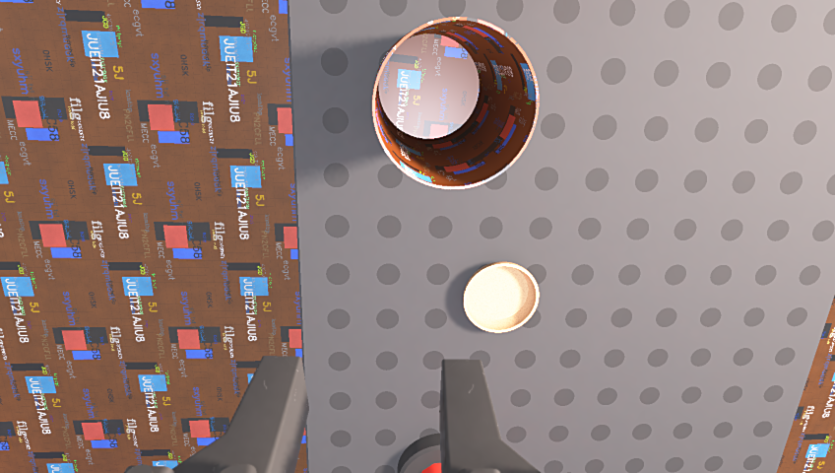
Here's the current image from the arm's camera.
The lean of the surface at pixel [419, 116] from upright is 90 degrees.
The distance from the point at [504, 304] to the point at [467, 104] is 18.5 centimeters.
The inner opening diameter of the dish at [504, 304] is 6.3 centimeters.
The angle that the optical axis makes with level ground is 70 degrees.
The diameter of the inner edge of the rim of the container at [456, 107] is 8.5 centimeters.
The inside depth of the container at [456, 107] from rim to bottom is 15.1 centimeters.
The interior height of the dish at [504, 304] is 1.3 centimeters.
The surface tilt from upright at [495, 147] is 0 degrees.
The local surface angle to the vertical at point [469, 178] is 0 degrees.
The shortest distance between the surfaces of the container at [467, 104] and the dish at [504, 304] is 11.8 centimeters.
